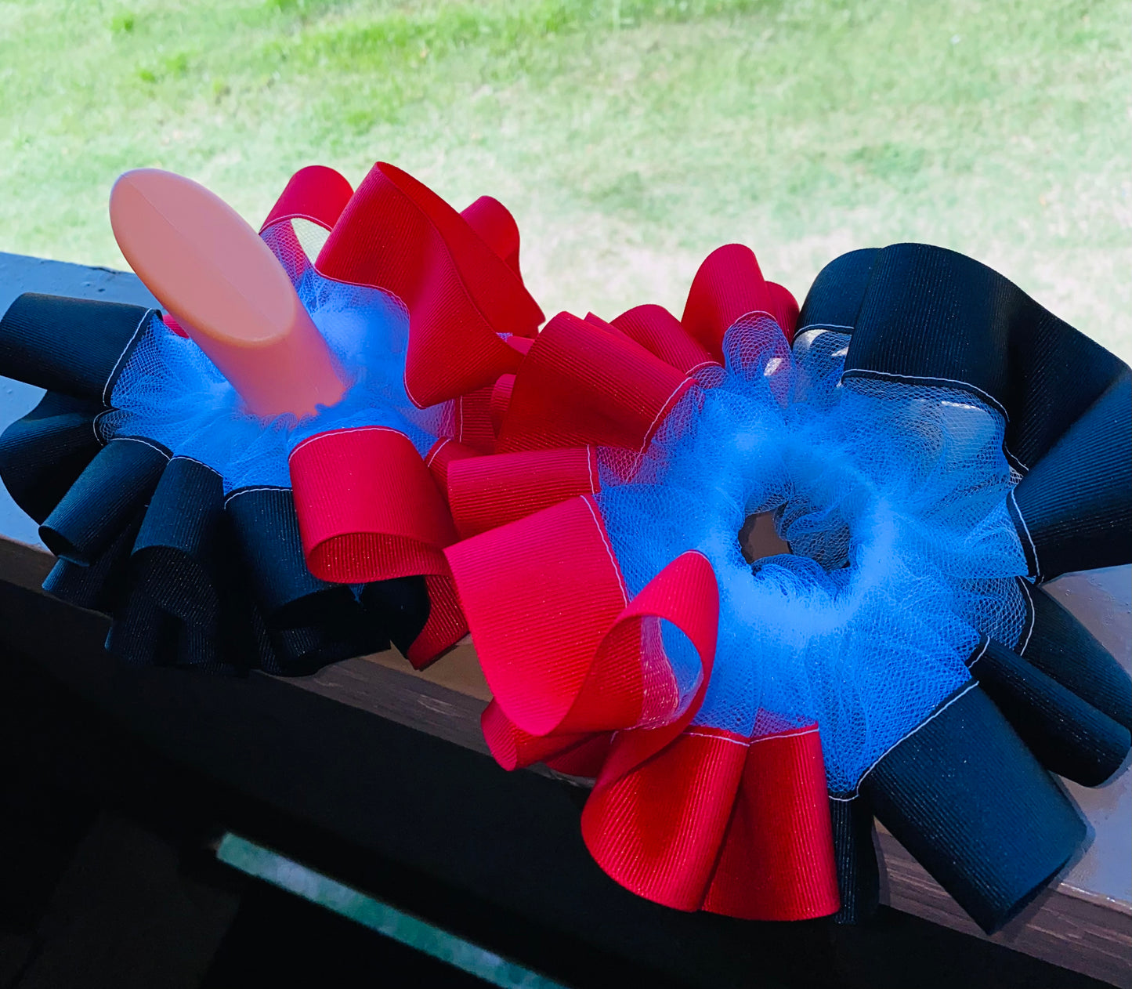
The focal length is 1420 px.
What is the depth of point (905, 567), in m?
0.336
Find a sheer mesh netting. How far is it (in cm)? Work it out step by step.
Location: (844, 533)
Opposite edges: (725, 342), (935, 706)
Span in pixels = √((935 − 725)² + (706 − 342)²) = 420 px
True span ≈ 10.0 cm
Distance = focal length × true span / span in pixels = 1420 × 10.0 / 420 = 33.8 cm
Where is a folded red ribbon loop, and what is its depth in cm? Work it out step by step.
Location: (435, 280)
Opposite edges: (365, 180), (500, 373)
Span in pixels = √((500 − 365)² + (373 − 180)²) = 236 px
True span ≈ 6.1 cm
Distance = focal length × true span / span in pixels = 1420 × 6.1 / 236 = 36.7 cm
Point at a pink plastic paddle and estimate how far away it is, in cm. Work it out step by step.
Location: (223, 291)
Opposite edges: (126, 173), (320, 404)
Span in pixels = √((320 − 126)² + (404 − 173)²) = 302 px
True span ≈ 7.4 cm
Distance = focal length × true span / span in pixels = 1420 × 7.4 / 302 = 34.8 cm
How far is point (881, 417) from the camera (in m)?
0.341
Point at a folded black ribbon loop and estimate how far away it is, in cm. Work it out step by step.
Location: (974, 808)
Opposite edges: (920, 726), (1034, 894)
Span in pixels = √((1034 − 920)² + (894 − 726)²) = 203 px
True span ≈ 4.5 cm
Distance = focal length × true span / span in pixels = 1420 × 4.5 / 203 = 31.5 cm
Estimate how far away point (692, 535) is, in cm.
34.1
